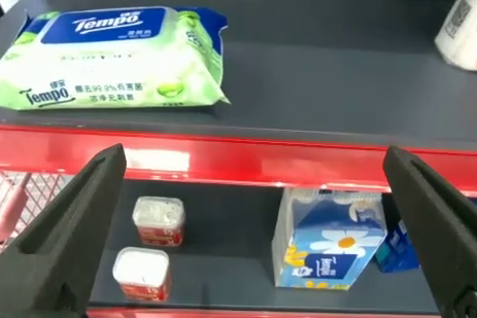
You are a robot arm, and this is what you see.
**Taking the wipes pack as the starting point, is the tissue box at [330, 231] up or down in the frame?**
Down

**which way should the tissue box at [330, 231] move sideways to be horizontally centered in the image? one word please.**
Left

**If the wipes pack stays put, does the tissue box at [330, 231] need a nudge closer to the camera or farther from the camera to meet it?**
Closer

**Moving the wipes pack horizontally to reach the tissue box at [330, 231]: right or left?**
Right

